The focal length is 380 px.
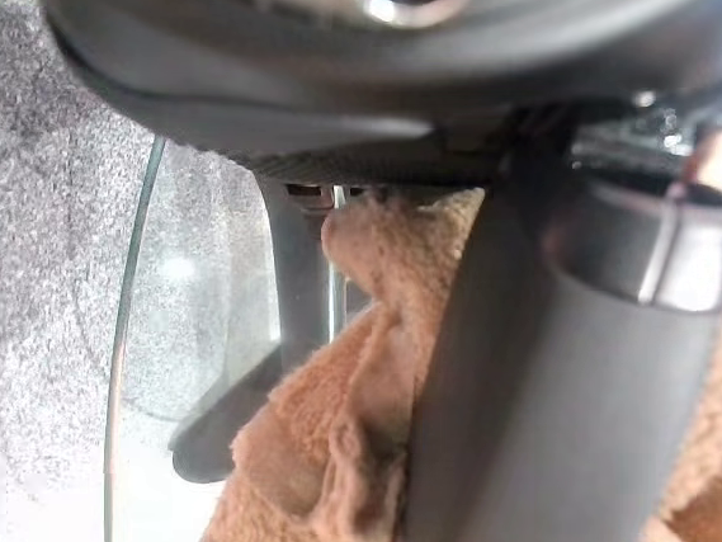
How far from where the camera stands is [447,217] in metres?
0.08

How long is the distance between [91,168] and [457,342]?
62.8 cm

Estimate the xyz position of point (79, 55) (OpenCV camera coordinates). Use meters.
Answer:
(-0.039, -0.030, 0.058)

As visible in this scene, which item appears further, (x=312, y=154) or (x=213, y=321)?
(x=213, y=321)

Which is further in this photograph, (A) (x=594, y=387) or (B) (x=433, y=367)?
(B) (x=433, y=367)

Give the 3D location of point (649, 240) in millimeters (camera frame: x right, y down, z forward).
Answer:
(37, -4, 48)

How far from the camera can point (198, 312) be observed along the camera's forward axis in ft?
2.34

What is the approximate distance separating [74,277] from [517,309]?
648 millimetres

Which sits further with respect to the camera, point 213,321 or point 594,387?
point 213,321

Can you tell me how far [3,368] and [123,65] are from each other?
639 millimetres

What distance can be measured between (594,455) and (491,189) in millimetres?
46

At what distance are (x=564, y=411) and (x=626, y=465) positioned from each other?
0.01 meters

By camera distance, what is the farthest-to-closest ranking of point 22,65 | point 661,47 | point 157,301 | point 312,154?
point 157,301 → point 22,65 → point 312,154 → point 661,47

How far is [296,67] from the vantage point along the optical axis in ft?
0.16

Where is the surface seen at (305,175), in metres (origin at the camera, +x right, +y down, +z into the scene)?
(-0.011, -0.019, 0.079)

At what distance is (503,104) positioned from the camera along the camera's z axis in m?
0.05

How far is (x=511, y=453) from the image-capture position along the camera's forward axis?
6.2 cm

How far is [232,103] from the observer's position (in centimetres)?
5.7

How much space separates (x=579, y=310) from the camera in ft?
0.17

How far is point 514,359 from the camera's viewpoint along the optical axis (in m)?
0.06

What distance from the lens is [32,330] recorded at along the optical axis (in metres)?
0.53

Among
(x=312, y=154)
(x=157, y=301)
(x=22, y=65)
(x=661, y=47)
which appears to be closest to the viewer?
(x=661, y=47)

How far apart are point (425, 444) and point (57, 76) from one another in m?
0.64
